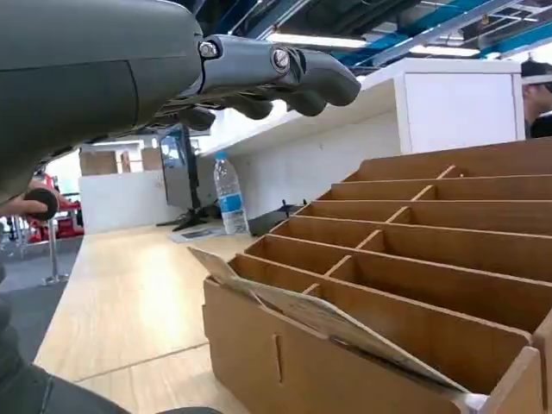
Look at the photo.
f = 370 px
Give me the depth of pixel column 332, row 371.
(A) 9 cm
(B) 14 cm
(C) 20 cm
Answer: B
Work out how far pixel column 344, row 369 is from the camera's viewpoint.
(A) 20 cm
(B) 13 cm
Answer: B
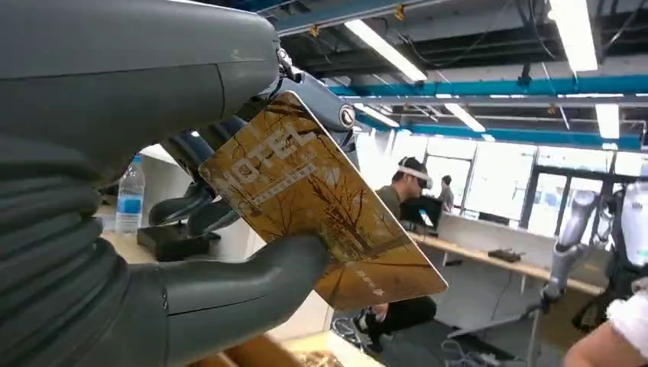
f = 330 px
Give me the depth of pixel column 425, row 235.
(A) 392 cm
(B) 228 cm
(C) 674 cm
Answer: B
Work out how far pixel column 577, row 248 is from the camera's viewpoint.
(A) 90 cm
(B) 30 cm
(C) 52 cm
(D) 156 cm
Answer: D
